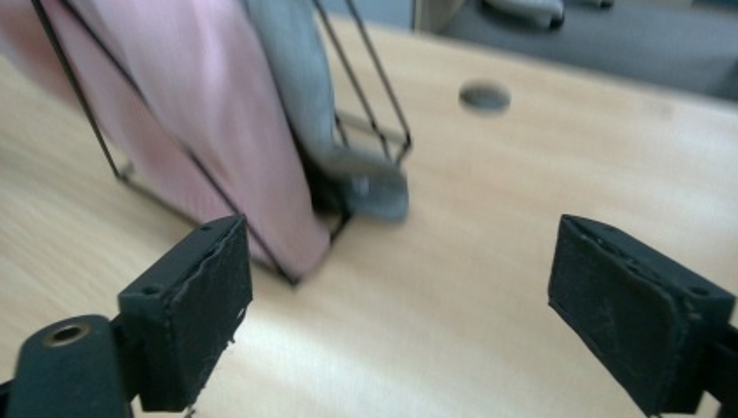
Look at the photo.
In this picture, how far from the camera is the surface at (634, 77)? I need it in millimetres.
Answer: 1363
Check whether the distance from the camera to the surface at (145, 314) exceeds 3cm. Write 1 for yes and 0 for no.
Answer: 1
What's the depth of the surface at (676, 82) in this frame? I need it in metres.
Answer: 1.336
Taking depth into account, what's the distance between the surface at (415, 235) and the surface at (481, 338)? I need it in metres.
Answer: 0.080
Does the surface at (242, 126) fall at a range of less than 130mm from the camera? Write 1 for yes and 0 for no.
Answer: 0
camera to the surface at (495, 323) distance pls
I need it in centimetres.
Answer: 22.3
